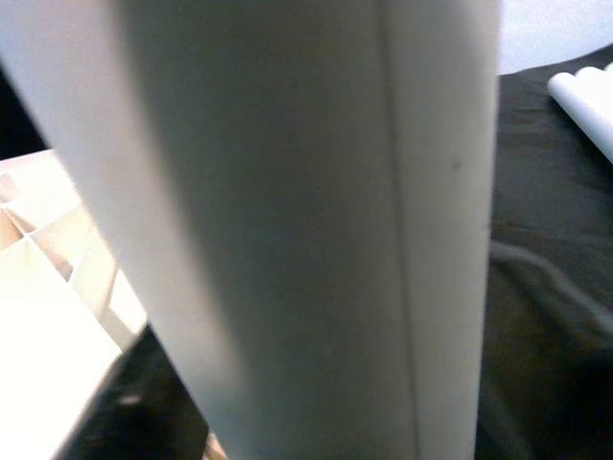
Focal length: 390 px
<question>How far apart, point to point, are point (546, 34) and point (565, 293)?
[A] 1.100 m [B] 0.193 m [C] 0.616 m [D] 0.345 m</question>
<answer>[C]</answer>
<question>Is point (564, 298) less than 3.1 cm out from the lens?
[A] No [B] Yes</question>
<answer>[A]</answer>
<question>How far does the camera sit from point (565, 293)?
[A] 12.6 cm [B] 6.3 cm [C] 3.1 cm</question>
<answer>[B]</answer>
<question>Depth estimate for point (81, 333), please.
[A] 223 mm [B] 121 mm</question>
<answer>[A]</answer>
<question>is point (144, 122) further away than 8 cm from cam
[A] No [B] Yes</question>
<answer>[A]</answer>
